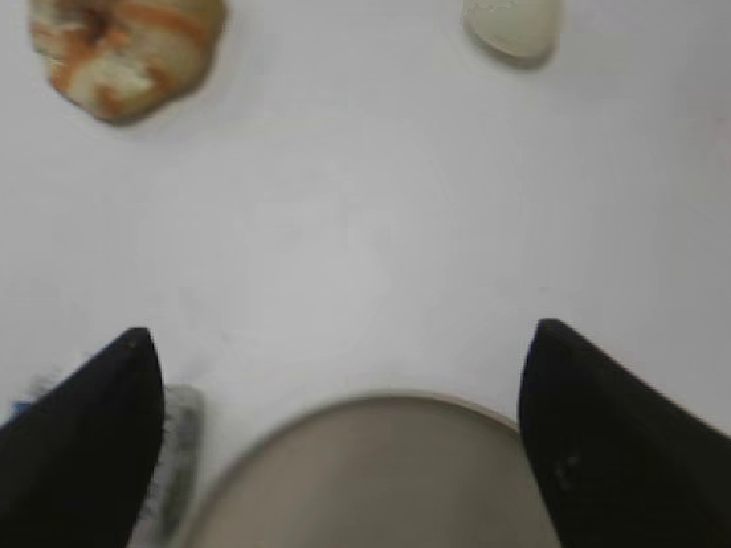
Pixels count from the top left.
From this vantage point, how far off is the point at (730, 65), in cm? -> 28.8 cm
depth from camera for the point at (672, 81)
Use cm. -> 29.1 cm
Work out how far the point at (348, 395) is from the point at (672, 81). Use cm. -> 20.1 cm
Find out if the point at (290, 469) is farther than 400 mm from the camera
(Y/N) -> N
